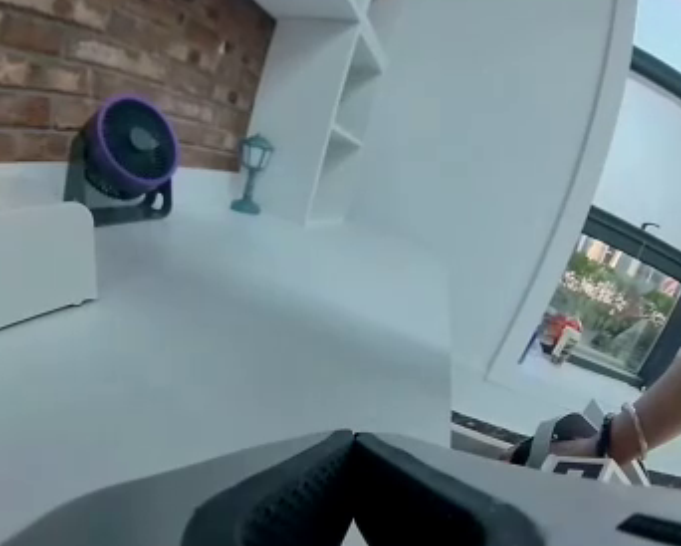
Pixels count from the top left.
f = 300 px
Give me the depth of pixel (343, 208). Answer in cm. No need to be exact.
Roughly 96 cm from the viewpoint.
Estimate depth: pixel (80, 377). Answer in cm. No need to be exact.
Maybe 14 cm.
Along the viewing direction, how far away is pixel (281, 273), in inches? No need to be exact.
The camera is 15 in from pixel (281, 273).
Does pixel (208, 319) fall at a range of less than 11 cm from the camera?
no
